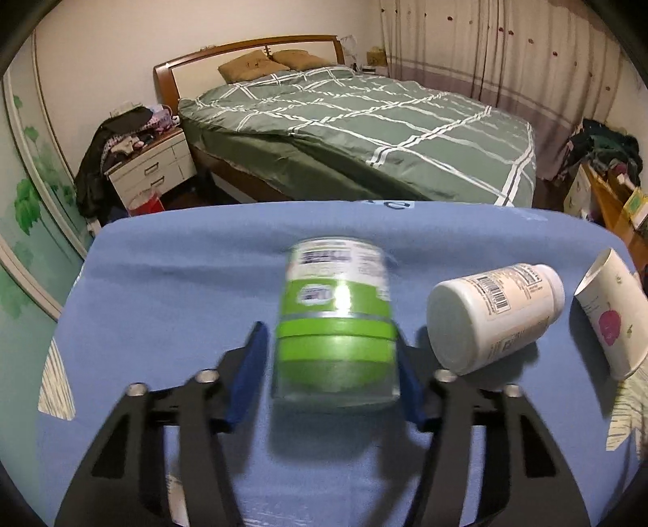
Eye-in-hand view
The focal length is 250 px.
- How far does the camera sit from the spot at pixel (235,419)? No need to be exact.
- 6 centimetres
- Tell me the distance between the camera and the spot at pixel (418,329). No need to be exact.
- 12 centimetres
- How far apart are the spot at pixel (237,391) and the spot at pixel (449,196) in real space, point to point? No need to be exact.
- 54 centimetres
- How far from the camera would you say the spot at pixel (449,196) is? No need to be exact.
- 47 centimetres
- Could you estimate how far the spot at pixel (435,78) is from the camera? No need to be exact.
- 192 centimetres
